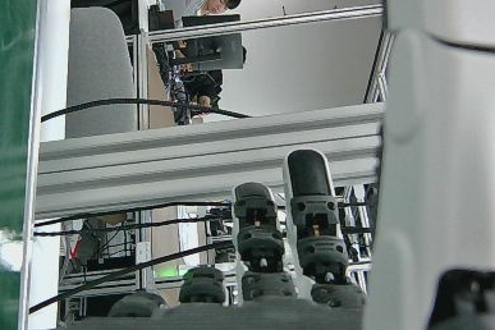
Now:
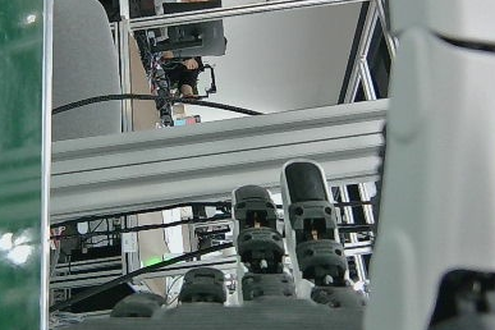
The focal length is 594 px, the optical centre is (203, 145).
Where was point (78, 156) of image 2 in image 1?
[74, 155]
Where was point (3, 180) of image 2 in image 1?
out of view
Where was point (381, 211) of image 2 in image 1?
on the gripper
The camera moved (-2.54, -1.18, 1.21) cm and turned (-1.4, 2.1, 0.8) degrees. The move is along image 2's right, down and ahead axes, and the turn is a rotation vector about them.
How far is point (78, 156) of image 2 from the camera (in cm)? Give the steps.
Match in image 1: (74, 155)
Lens distortion: small
Without the rotation = (74, 155) rotated by (1.4, -2.1, -0.8) degrees = (51, 142)
Shift in x = 51 - 78 = -27 px
Pixels from centre = 51 - 203 = -152 px
Depth = (focal length × move right - pixels from centre × move ahead) / shift = (594 × (-2.54) - (-152) × 1.21) / (-27) = (-1508.76 - (-183.92)) / (-27) = -1324.84 / (-27) = 49.1 cm
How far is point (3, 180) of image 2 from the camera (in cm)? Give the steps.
Match in image 1: out of view, so can't triangulate
Depth ≈ 26.3 cm
